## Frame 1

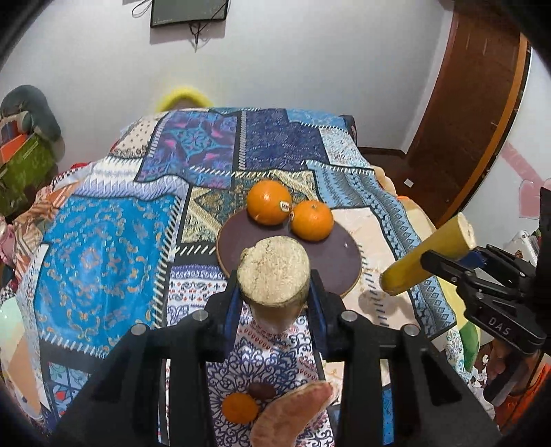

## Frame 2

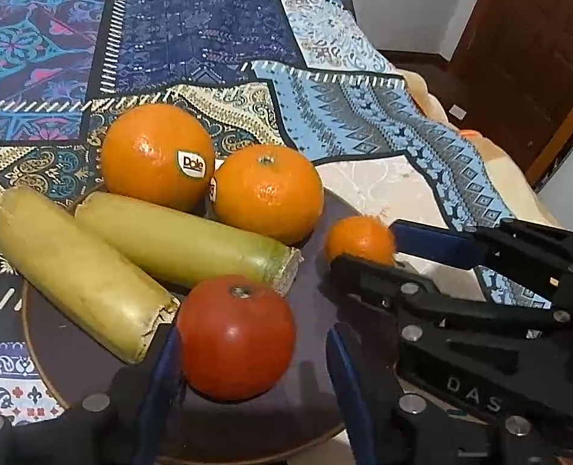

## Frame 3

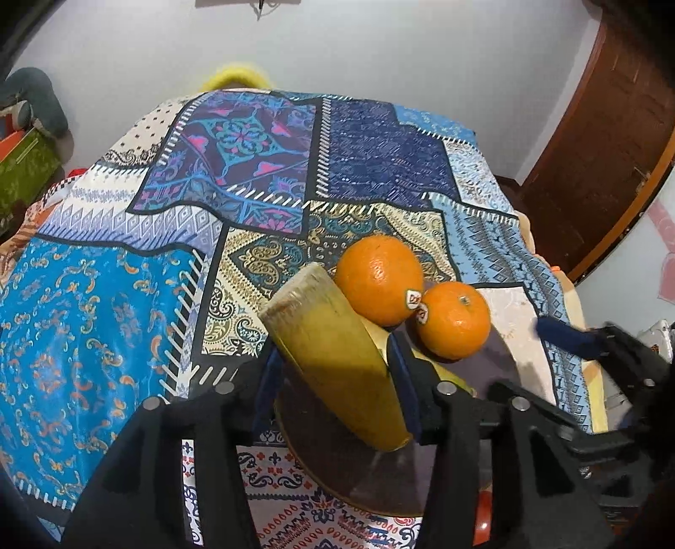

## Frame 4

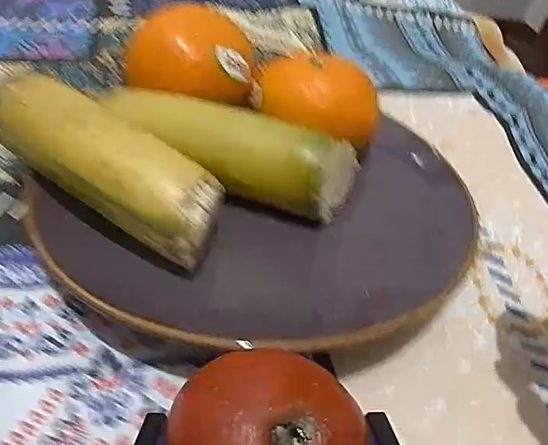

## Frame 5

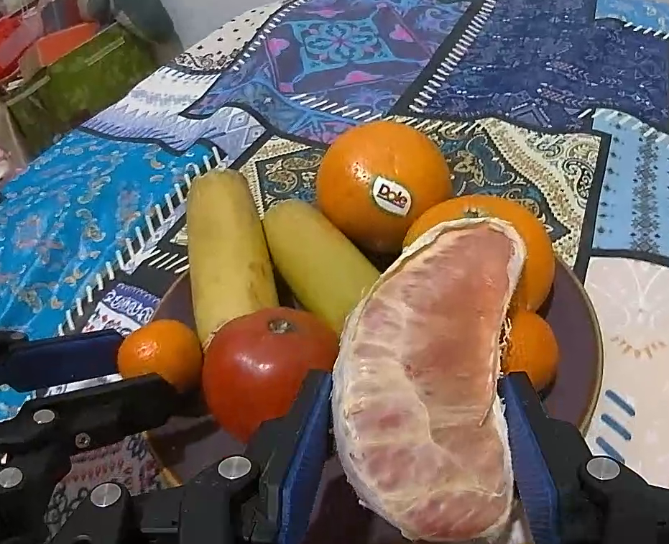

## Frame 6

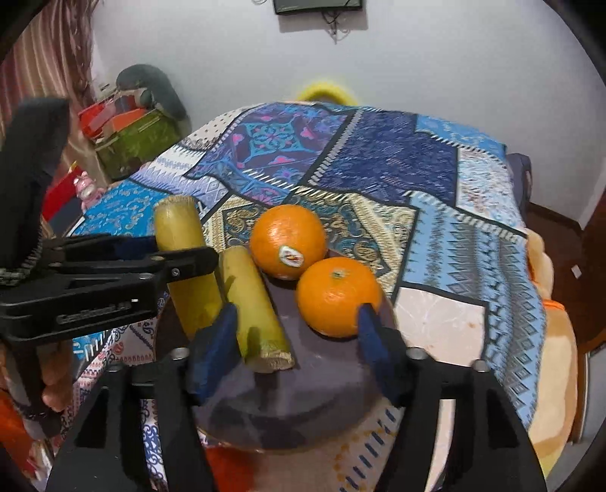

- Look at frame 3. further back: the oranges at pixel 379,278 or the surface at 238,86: surface at 238,86
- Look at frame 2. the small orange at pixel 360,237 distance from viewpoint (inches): 7
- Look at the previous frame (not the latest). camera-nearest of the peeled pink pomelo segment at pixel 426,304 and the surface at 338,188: peeled pink pomelo segment at pixel 426,304
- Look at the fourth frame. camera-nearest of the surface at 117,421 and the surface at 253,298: surface at 117,421
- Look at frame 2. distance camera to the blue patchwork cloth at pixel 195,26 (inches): 13
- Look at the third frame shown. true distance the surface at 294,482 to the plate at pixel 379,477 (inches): 2
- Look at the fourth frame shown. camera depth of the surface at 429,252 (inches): 8
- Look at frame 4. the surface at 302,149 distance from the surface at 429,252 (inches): 3
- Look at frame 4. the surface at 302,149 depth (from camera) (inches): 7
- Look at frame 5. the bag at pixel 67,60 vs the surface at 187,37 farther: surface at 187,37
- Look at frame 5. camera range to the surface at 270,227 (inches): 8
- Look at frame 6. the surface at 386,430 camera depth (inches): 5
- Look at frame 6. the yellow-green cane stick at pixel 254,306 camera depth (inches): 6
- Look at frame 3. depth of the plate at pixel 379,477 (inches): 5
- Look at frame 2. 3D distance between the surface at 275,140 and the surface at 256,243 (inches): 6
